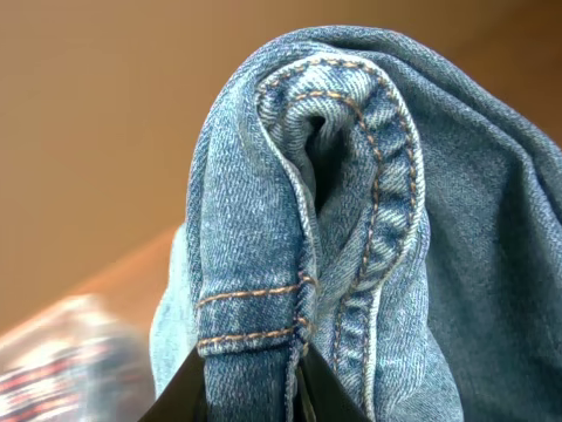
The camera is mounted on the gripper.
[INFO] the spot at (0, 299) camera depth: 62.7cm
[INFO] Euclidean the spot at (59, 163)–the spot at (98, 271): 24.5cm
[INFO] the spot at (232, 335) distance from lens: 7.4cm
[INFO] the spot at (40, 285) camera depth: 62.4cm
